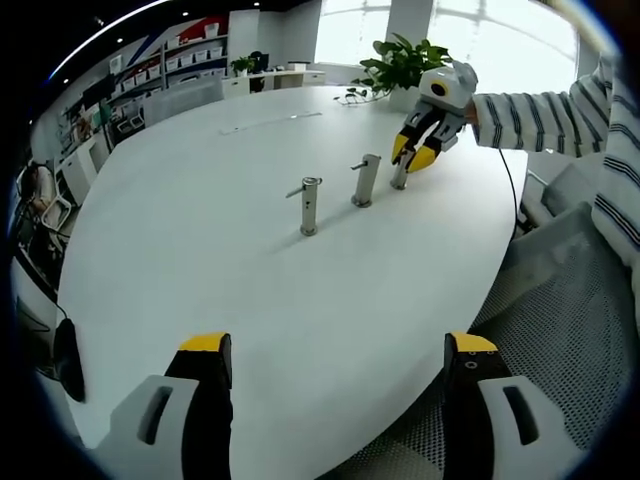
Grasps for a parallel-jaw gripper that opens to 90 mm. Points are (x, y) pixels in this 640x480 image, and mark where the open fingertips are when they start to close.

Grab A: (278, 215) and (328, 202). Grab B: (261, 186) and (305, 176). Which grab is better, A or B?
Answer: A

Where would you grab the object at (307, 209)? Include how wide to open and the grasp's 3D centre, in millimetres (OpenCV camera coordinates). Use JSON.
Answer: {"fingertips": [[299, 194], [318, 222]], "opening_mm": 46, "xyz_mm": [-25, -36, 201]}

